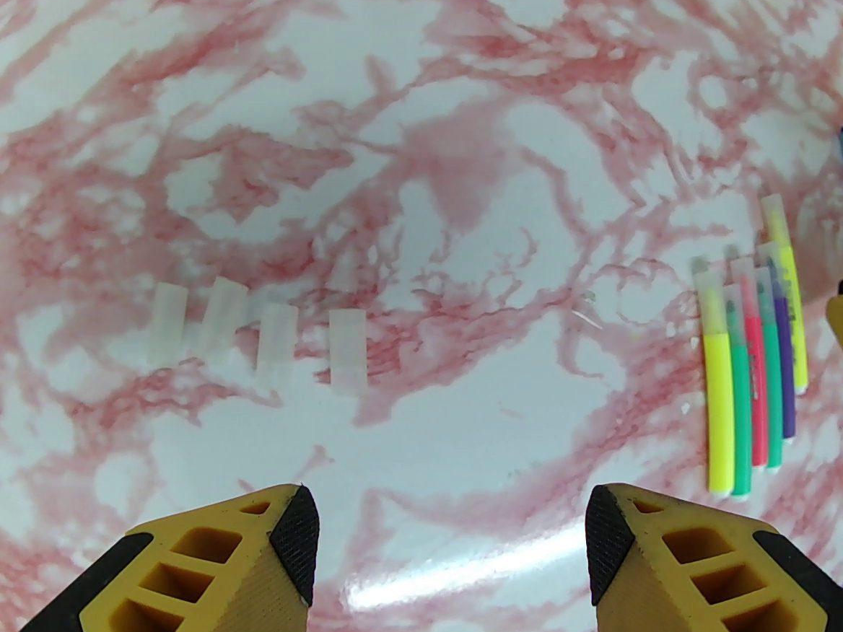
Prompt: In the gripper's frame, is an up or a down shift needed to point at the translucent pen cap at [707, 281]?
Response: down

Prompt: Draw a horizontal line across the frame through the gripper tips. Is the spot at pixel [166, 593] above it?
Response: No.

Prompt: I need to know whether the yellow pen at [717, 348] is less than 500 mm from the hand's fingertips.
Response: Yes.

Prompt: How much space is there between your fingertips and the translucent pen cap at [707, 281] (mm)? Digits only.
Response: 220

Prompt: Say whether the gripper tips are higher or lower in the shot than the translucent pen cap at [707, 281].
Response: Lower.

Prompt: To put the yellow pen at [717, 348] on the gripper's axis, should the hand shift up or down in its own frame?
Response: down

